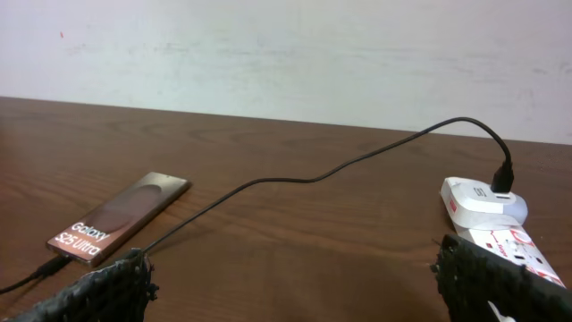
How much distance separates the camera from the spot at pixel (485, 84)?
49.9 centimetres.
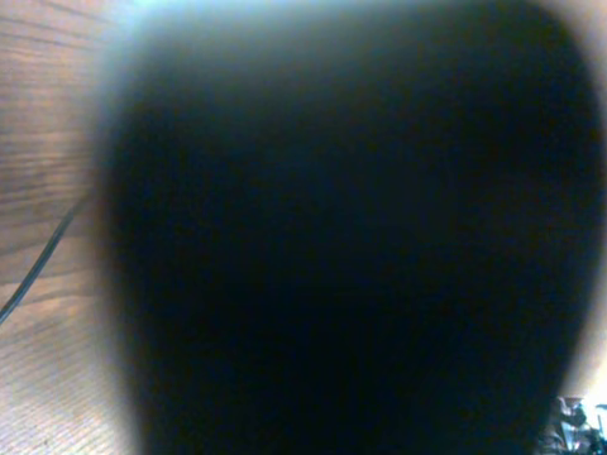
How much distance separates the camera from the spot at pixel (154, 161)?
34.8 centimetres.
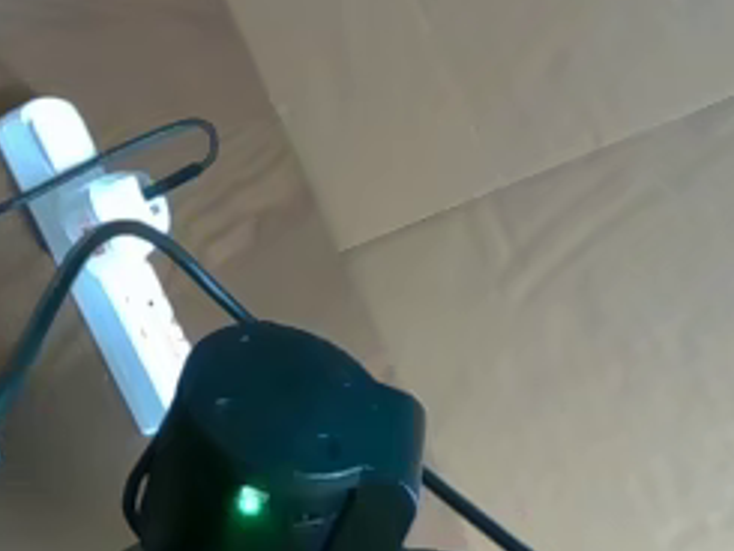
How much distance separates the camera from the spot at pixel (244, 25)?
93.4 centimetres.
